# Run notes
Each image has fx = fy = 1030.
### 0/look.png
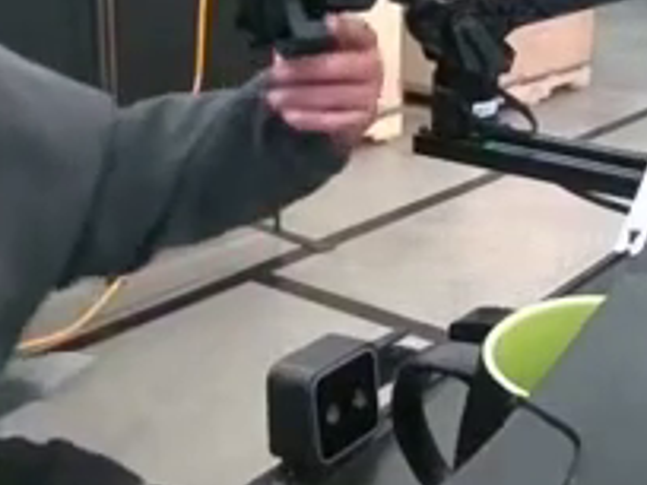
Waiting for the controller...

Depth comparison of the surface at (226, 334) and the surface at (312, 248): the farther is the surface at (312, 248).
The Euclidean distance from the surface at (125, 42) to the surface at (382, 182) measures one hundred six centimetres.
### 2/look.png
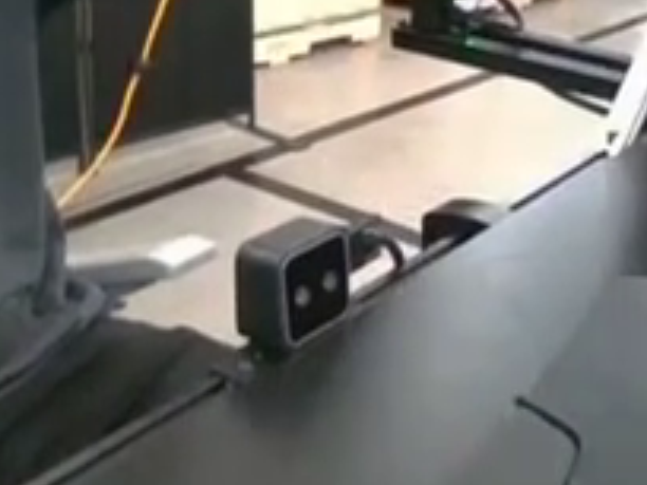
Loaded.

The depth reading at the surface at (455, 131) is two hundred eighty-three centimetres.
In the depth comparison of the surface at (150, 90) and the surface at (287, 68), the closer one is the surface at (150, 90).
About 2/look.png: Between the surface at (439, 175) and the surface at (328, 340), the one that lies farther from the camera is the surface at (439, 175).
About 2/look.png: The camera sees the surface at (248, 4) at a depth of two hundred seventy-three centimetres.
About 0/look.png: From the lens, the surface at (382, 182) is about three hundred twenty-four centimetres away.
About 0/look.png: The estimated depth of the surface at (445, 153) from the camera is ninety centimetres.
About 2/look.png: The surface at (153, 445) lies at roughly thirty-nine centimetres from the camera.
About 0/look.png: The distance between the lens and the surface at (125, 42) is two hundred forty-two centimetres.
